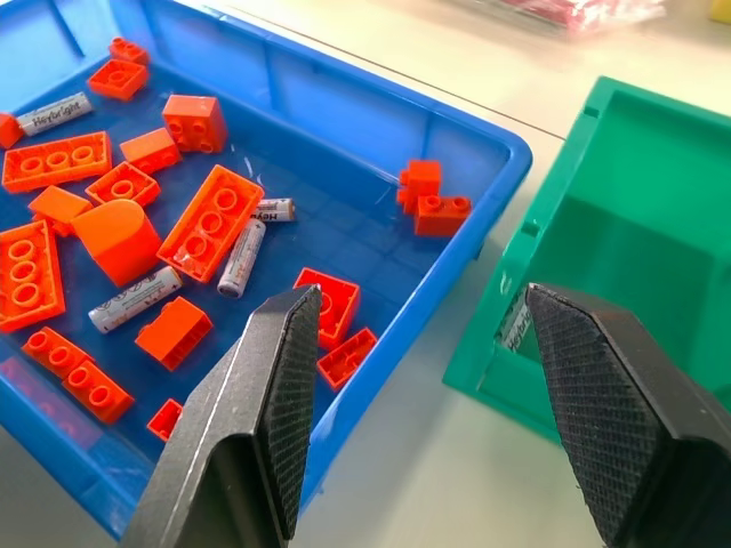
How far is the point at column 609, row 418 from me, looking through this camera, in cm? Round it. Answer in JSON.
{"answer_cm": 7}
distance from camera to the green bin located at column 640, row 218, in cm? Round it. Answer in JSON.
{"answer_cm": 26}
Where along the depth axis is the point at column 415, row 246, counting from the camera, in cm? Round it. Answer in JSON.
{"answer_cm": 25}
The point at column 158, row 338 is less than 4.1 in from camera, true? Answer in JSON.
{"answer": false}
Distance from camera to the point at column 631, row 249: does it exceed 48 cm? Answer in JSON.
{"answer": false}
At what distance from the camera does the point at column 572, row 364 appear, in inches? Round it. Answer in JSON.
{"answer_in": 3}
